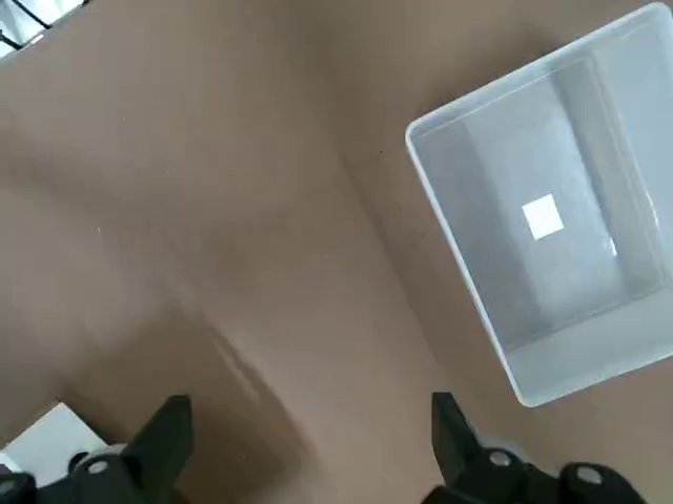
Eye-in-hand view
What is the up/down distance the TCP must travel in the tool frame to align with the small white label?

up by 6.5 centimetres

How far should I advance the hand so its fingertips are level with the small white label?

approximately 33.3 centimetres

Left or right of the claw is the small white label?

right

